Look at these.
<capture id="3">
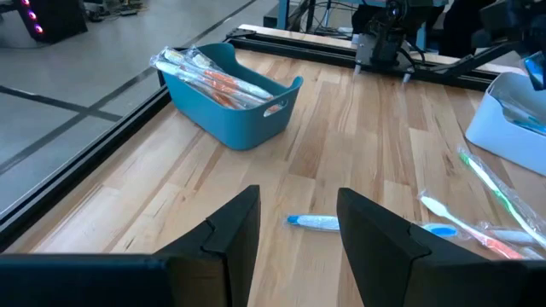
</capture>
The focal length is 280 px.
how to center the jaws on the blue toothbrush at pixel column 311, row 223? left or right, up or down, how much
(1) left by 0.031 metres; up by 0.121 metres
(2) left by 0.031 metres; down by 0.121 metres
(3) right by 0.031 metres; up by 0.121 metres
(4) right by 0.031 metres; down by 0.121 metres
(4) right by 0.031 metres; down by 0.121 metres
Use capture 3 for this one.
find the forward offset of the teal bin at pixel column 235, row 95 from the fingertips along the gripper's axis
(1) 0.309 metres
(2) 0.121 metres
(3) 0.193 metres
(1) 0.309 metres
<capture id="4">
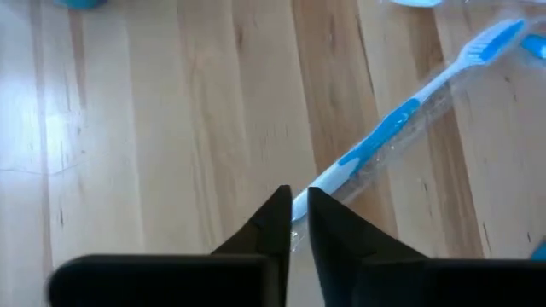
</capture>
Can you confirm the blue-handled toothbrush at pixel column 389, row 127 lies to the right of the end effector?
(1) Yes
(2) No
(1) Yes
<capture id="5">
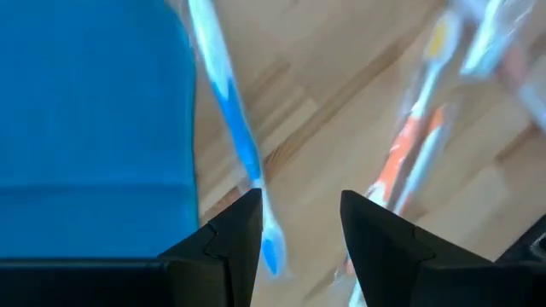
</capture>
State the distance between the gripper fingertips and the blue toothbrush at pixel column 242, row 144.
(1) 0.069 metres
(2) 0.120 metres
(1) 0.069 metres
